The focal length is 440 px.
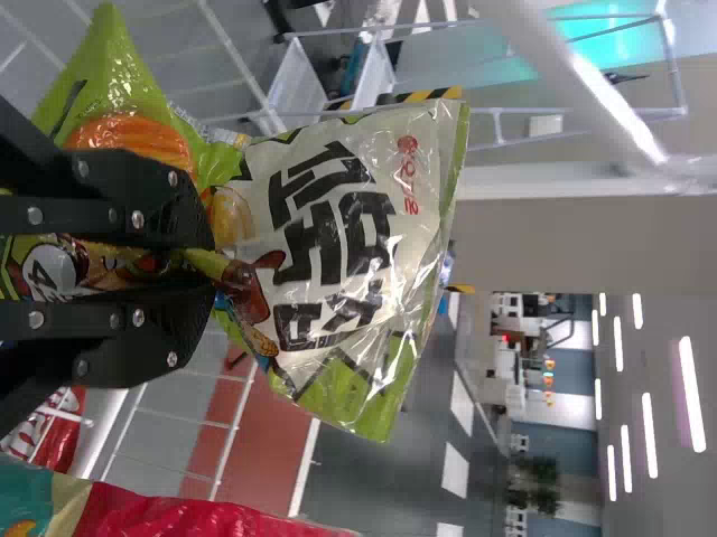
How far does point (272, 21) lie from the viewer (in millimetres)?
2035

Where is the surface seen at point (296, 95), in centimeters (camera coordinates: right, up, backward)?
(-32.4, 82.6, -212.8)

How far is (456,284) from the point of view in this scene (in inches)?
91.60

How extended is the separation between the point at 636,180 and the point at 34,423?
0.363m

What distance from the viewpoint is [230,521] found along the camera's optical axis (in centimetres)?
18.9

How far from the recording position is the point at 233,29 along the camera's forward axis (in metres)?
1.776

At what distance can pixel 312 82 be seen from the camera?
7.441ft

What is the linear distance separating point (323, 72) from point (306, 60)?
0.209 metres

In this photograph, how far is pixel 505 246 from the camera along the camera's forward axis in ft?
6.519

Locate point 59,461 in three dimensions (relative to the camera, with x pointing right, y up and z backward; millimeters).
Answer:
(-180, -116, -259)

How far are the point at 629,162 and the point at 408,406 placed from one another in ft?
13.504

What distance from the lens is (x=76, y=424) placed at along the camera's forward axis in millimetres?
265

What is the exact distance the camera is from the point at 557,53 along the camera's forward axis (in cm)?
18.6

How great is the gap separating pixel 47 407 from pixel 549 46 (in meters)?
0.319

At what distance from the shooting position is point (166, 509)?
18.6 cm

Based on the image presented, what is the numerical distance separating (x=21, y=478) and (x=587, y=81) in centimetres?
28.9

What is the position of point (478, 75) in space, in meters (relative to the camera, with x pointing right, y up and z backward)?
(0.573, 0.950, -2.184)
